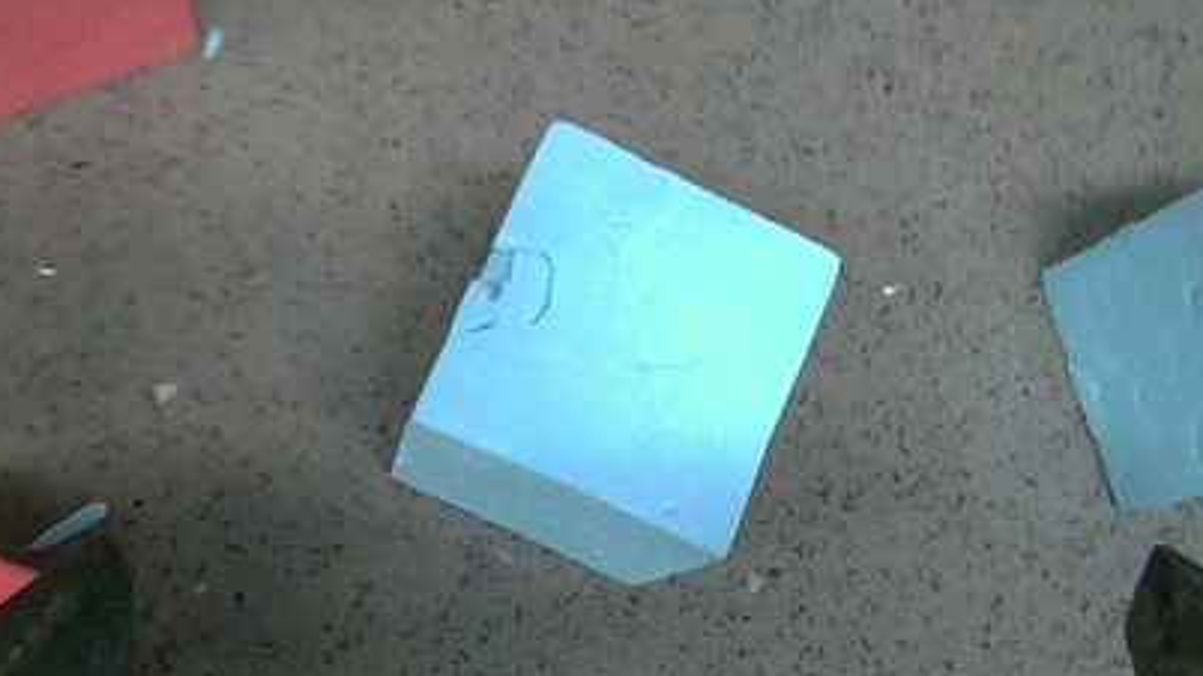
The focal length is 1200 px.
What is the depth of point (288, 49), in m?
0.273
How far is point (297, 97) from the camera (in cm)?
27.0
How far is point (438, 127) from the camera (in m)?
0.274
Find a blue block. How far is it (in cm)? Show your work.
Position in the image: (626, 339)
Opposite edges: (468, 294), (770, 432)
Span in pixels = √((770 − 468)² + (432 − 294)²) = 332 px
Real span ≈ 5.7 cm
Distance = focal length × real span / span in pixels = 1200 × 5.7 / 332 = 20.6 cm
